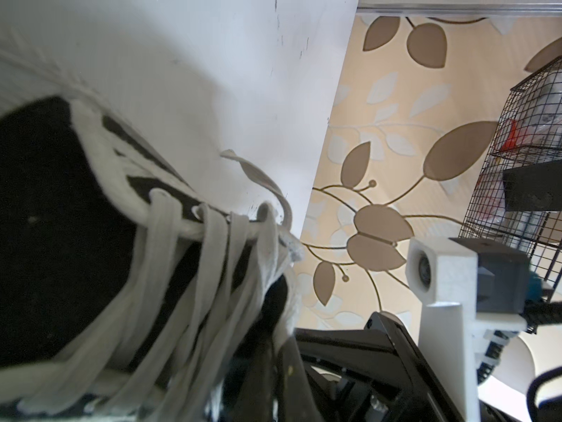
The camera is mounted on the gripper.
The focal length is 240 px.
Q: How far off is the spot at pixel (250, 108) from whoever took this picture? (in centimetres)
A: 21cm.
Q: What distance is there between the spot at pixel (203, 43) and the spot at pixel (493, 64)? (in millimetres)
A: 595mm.
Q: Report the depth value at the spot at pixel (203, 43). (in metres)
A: 0.13m.
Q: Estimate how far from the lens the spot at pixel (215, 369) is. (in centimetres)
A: 8cm.
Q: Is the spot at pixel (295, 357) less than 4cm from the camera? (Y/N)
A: N.
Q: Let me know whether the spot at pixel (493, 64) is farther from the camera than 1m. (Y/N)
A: N.
